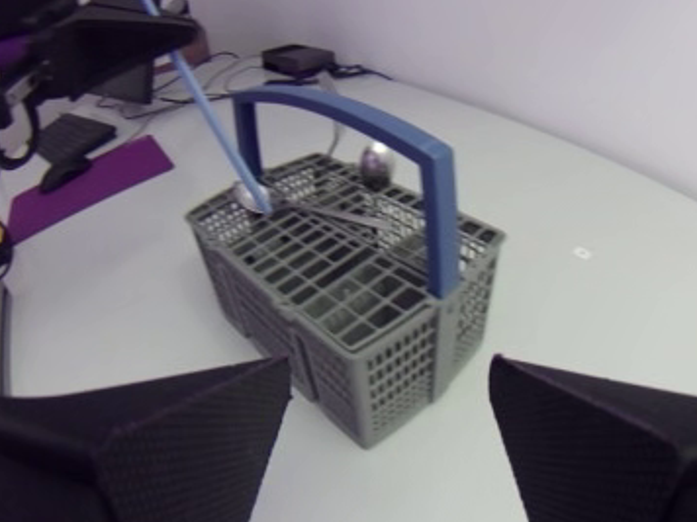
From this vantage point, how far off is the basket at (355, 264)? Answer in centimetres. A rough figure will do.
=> Maybe 30 centimetres.
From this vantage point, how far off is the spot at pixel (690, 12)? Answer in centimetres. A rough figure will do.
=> Maybe 41 centimetres.
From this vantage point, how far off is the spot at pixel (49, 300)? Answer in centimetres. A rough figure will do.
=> Maybe 48 centimetres.
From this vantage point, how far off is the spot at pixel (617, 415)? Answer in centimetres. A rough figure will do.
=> Maybe 5 centimetres.
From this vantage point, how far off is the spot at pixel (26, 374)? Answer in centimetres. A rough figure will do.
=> Maybe 39 centimetres.
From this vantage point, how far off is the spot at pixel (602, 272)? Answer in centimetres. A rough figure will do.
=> Maybe 42 centimetres.
